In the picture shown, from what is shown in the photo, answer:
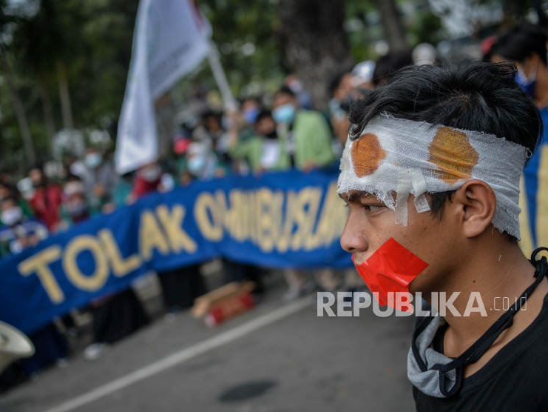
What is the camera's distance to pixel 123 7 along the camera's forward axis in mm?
20226

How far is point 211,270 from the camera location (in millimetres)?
8817

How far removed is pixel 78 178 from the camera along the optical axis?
8.21m

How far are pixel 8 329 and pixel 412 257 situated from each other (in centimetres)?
313

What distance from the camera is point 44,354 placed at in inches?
245

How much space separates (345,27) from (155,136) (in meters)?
4.77

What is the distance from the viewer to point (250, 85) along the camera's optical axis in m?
23.9

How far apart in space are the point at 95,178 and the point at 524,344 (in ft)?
38.8

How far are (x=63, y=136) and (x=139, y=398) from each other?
14257mm

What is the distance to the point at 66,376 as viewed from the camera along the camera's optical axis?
19.3 ft

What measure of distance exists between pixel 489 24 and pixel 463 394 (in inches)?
526

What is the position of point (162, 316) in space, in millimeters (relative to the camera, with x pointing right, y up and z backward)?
(-1571, -1556, -7111)

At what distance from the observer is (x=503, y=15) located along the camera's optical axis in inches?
467

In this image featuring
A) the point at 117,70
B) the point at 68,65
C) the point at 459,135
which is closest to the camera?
the point at 459,135

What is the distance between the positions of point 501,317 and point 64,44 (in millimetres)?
12932

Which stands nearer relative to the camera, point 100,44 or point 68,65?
point 68,65

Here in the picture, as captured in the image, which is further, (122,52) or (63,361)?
(122,52)

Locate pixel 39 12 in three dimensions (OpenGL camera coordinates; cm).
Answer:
(-542, 446, -1170)

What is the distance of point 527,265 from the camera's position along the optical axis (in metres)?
1.31

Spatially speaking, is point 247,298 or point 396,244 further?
point 247,298

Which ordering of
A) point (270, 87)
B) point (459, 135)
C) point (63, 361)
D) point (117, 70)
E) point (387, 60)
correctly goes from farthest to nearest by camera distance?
1. point (270, 87)
2. point (117, 70)
3. point (63, 361)
4. point (387, 60)
5. point (459, 135)

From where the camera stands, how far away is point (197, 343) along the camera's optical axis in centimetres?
579

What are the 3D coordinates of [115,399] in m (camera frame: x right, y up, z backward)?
(-1.54, -1.88, -4.93)
